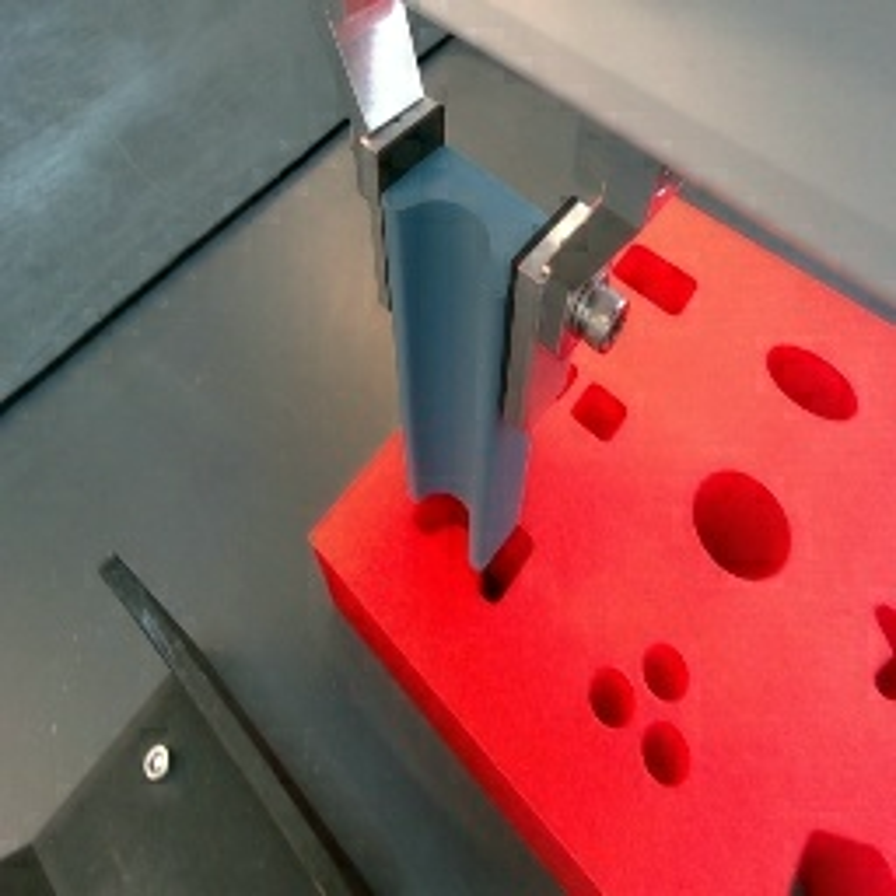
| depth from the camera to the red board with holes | 19 cm |
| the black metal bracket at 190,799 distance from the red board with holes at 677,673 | 18 cm |
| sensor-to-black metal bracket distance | 21 cm |
